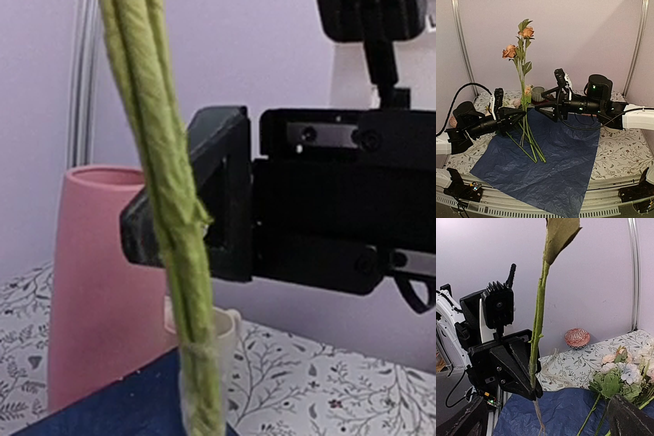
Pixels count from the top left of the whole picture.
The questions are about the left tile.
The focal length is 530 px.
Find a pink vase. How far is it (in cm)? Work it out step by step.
Location: (106, 287)
Opposite edges: (111, 166), (111, 382)
Size in pixels = 382 − 166 = 216 px
Actual size ≈ 19.5 cm
Distance from the camera = focal length × actual size / size in pixels = 530 × 19.5 / 216 = 47.8 cm
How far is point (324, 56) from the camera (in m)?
0.705
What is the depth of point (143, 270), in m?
0.445
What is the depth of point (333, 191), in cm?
19.3
